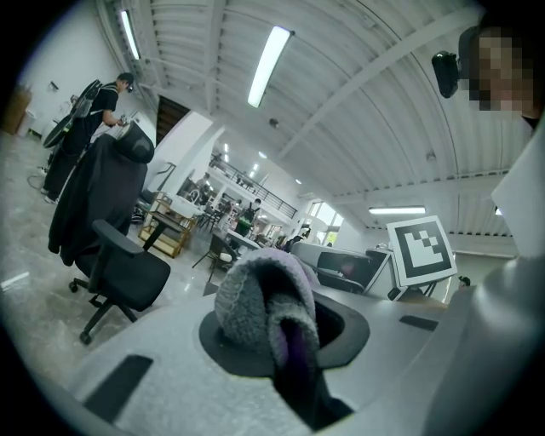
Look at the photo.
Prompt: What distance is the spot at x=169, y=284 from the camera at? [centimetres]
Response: It's roughly 113.0 cm from the lens.

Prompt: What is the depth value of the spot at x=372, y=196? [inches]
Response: Maybe 95.9 in.

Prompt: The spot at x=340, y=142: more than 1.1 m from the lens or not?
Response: Yes

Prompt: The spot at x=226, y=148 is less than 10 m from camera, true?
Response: Yes

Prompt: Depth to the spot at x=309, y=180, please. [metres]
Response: 3.232 m from the camera.

